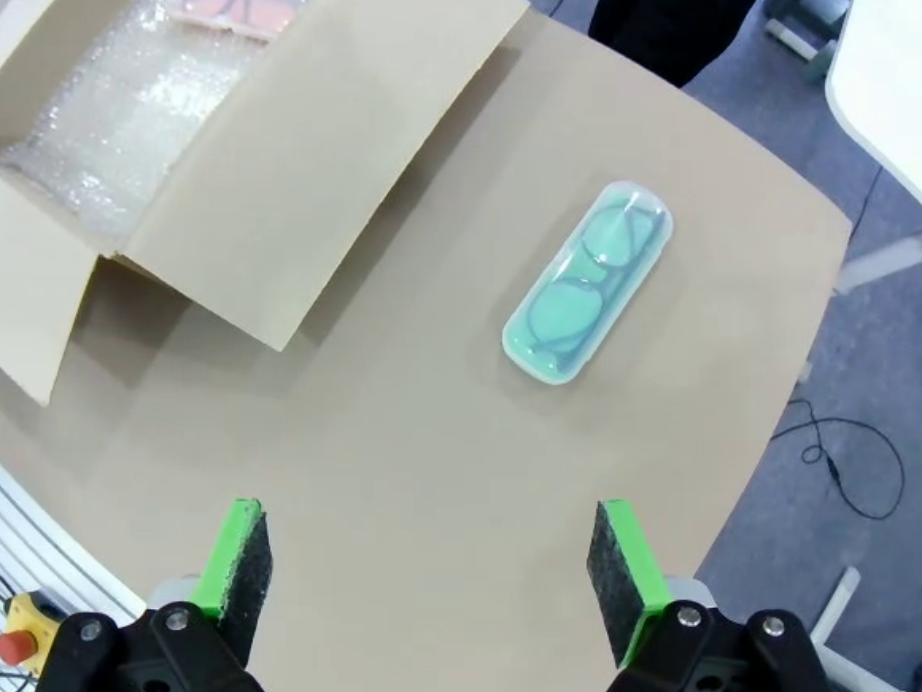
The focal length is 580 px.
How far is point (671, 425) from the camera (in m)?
0.407
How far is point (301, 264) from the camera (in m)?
0.370
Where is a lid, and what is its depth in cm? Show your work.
Location: (590, 279)
Opposite edges: (554, 257), (624, 308)
Size in pixels = √((624 - 554)² + (308 - 257)²) = 87 px
Real size ≈ 6.2 cm
Distance from the camera = focal length × real size / size in pixels = 580 × 6.2 / 87 = 41.3 cm
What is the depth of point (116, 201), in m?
0.421
